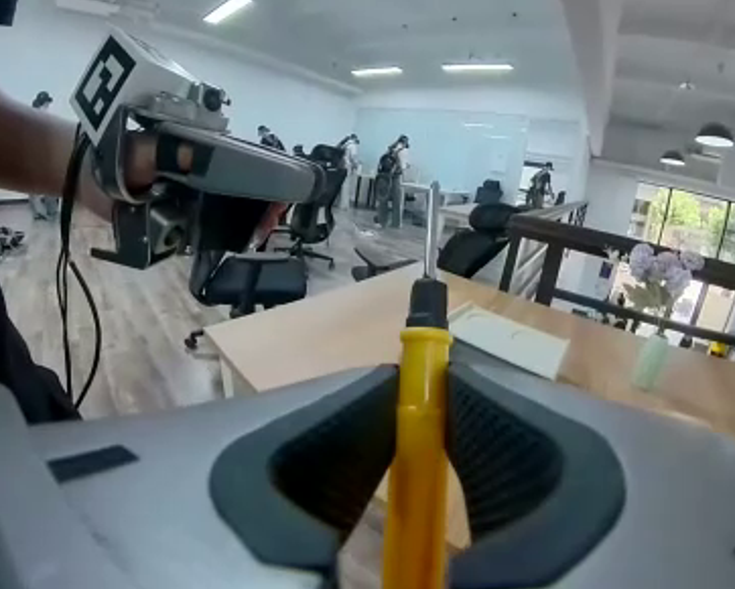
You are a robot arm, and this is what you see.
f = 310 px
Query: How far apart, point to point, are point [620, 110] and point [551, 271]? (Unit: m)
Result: 6.308
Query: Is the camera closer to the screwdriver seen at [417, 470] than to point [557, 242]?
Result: Yep
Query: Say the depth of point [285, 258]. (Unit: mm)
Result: 1403
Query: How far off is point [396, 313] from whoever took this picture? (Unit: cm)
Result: 80.9
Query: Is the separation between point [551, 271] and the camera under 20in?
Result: Nope
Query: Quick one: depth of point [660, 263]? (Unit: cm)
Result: 42.5
